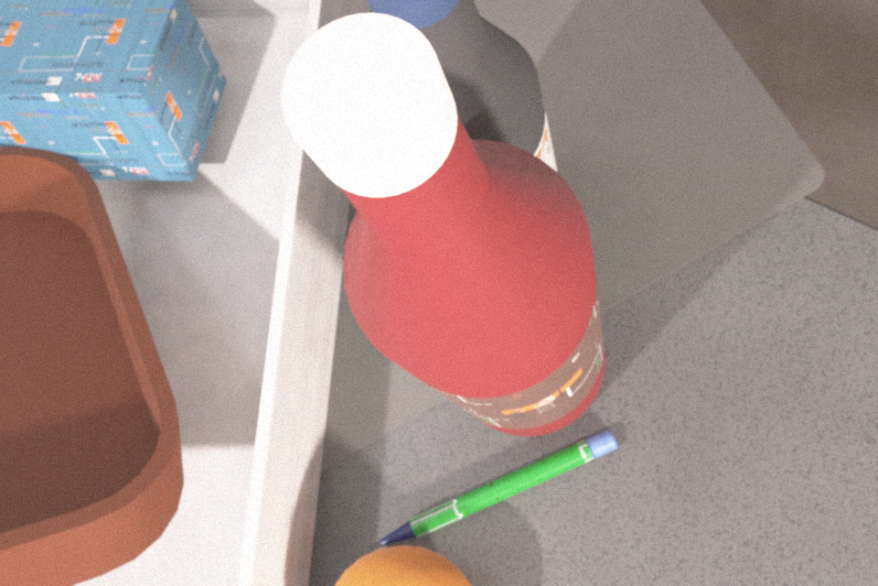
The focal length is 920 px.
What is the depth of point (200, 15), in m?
0.53
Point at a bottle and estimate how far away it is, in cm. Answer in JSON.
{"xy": [449, 232], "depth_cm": 20.9}
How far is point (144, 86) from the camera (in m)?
0.43
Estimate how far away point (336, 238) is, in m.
0.47
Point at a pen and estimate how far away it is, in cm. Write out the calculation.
Location: (503, 488)
Edges: (370, 548), (614, 437)
Span in pixels = sqrt((614 - 370)**2 + (548 - 437)**2) = 268 px
Physical span ~ 12.8 cm
Depth = focal length * physical span / span in pixels = 920 * 12.8 / 268 = 43.9 cm
